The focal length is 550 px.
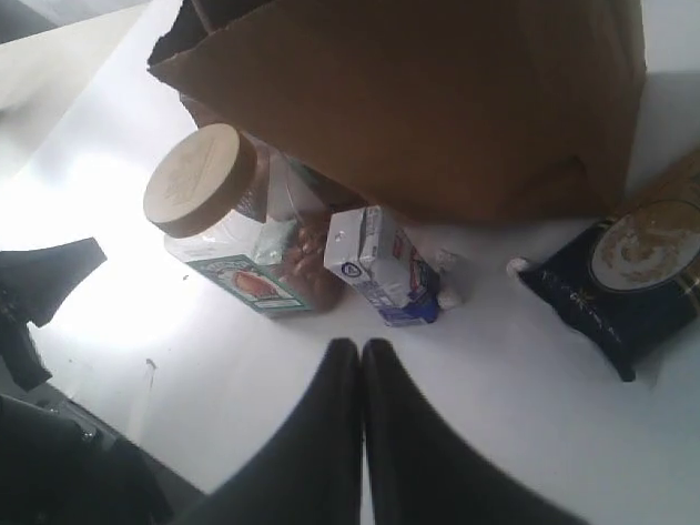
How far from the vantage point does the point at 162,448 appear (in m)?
0.480

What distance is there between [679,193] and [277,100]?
10.72 inches

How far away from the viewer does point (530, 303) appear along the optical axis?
1.287 ft

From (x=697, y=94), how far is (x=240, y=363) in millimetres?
429

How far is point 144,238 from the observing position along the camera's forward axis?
26.41 inches

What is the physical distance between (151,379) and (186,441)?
91 millimetres

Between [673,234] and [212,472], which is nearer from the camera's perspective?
[673,234]

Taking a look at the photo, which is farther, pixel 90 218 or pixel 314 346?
pixel 90 218

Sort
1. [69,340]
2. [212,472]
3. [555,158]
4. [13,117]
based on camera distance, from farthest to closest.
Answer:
[13,117]
[69,340]
[212,472]
[555,158]

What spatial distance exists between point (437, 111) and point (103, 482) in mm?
412

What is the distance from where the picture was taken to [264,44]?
278mm

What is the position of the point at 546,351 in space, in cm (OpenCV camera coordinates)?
(13.0, 5.9, 36.9)

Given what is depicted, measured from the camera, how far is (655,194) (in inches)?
14.90

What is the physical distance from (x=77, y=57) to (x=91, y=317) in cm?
80.2

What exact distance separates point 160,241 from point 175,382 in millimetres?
202

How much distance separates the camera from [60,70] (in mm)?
1183

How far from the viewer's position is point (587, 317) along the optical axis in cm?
35.3

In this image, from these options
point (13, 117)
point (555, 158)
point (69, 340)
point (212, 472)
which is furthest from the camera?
point (13, 117)

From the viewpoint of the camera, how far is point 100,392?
0.558 metres

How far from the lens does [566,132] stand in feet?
1.096

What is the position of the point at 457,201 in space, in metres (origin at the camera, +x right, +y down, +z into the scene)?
(0.080, -0.045, 0.403)

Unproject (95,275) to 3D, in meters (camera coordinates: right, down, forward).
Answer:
(-0.313, 0.016, 0.677)
